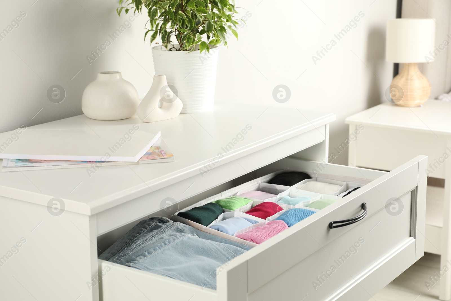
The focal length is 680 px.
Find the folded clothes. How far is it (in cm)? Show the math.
Pixel: (174, 251)
Opposite edges: (109, 246), (250, 248)
Apparent span = √((250 - 109)² + (248 - 246)²) = 141 px
Actual span ≈ 28.2 cm
Distance = focal length · actual span / apparent span = 680 · 28.2 / 141 = 136.0 cm
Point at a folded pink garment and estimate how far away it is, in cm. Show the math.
Pixel: (263, 232)
Opposite edges: (238, 237), (286, 224)
Apparent span = √((286 - 238)² + (237 - 224)²) = 50 px
Actual span ≈ 10.3 cm
Distance = focal length · actual span / apparent span = 680 · 10.3 / 50 = 140.1 cm
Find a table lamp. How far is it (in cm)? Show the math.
Pixel: (409, 54)
Opposite edges: (409, 106), (410, 18)
Apparent span = √((410 - 409)² + (106 - 18)²) = 88 px
Actual span ≈ 35.8 cm
Distance = focal length · actual span / apparent span = 680 · 35.8 / 88 = 276.6 cm
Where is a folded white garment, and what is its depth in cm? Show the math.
Pixel: (319, 187)
Opposite edges: (297, 186), (341, 187)
Apparent span = √((341 - 297)² + (187 - 186)²) = 44 px
Actual span ≈ 10.8 cm
Distance = focal length · actual span / apparent span = 680 · 10.8 / 44 = 166.9 cm
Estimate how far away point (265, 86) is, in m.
2.288
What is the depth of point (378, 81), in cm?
305.4
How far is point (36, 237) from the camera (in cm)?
124.5
